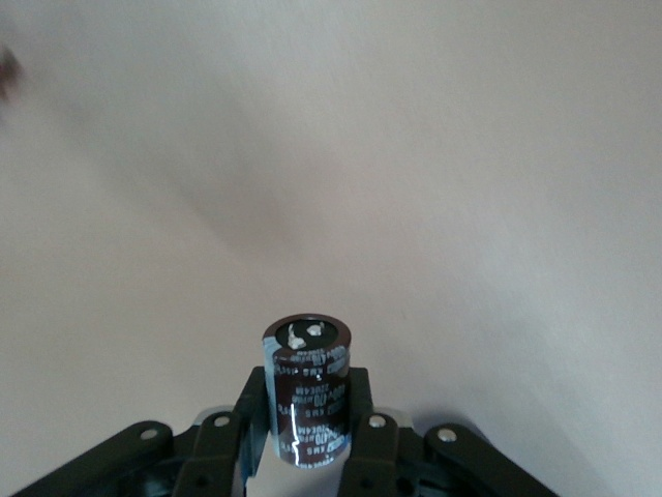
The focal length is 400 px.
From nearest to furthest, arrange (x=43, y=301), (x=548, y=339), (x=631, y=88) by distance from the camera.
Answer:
(x=631, y=88) → (x=548, y=339) → (x=43, y=301)

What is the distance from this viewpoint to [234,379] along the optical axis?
291mm

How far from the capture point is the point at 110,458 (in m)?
0.099

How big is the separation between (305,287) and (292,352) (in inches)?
5.46

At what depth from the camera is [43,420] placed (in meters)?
0.315

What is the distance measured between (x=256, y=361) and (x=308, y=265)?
8.3 cm

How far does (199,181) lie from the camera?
25.4cm

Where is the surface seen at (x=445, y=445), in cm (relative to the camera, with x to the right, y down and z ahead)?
(2.9, 5.1, 10.5)

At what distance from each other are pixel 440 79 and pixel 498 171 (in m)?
0.064

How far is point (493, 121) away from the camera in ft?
0.758

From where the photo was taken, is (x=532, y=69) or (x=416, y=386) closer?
(x=532, y=69)

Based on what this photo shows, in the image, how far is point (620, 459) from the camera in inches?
11.18

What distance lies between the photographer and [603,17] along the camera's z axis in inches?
8.38

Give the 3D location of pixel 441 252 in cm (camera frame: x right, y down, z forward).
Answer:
(6.8, -0.1, 25.4)

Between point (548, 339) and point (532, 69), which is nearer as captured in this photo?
point (532, 69)

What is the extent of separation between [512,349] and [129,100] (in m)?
0.293

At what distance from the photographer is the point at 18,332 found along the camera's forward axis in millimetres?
295
